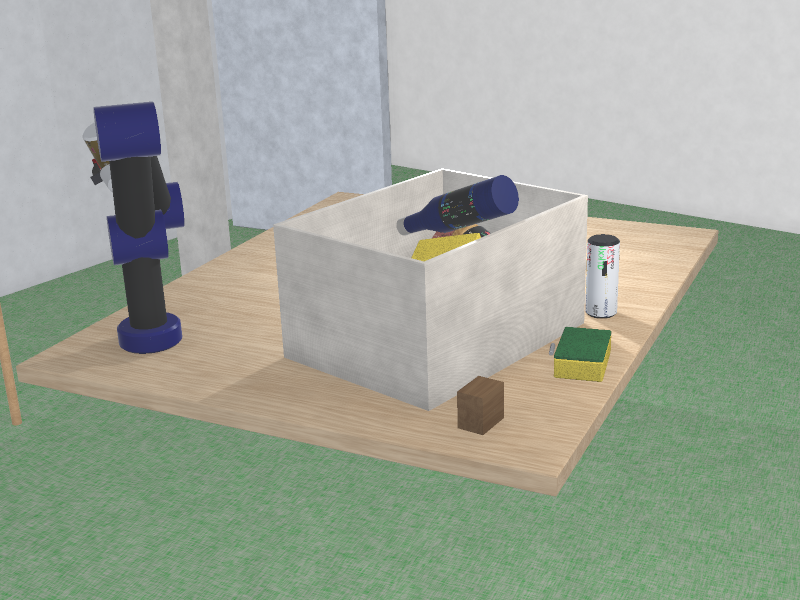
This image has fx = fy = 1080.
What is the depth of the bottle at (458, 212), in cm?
167.7
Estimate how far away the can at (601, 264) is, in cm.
181.3
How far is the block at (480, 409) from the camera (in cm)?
150.8
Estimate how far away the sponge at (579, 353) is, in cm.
156.9
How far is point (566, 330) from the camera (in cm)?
167.8
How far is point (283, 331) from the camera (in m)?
1.693
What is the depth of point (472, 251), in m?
1.518
